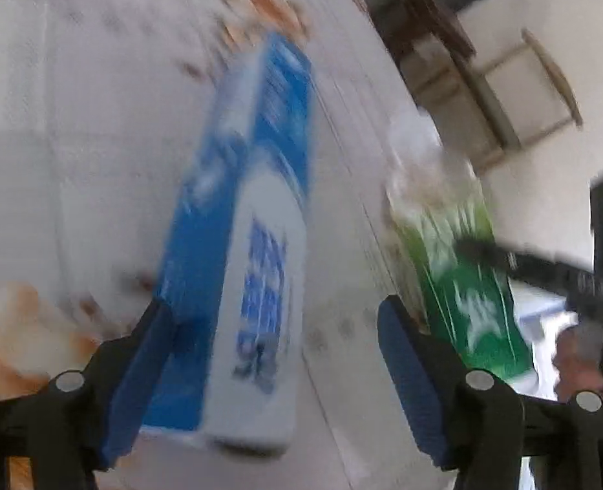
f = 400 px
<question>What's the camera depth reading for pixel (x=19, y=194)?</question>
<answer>The camera is 12.1 cm from pixel (x=19, y=194).</answer>
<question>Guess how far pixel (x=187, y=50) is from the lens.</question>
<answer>The depth is 21.1 cm.</answer>
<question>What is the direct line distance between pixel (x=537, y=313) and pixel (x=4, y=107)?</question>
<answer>Around 180.9 cm.</answer>
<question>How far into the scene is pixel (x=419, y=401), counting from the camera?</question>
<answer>Maybe 7.9 cm.</answer>
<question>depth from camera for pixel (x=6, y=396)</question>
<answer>Maybe 9.5 cm.</answer>
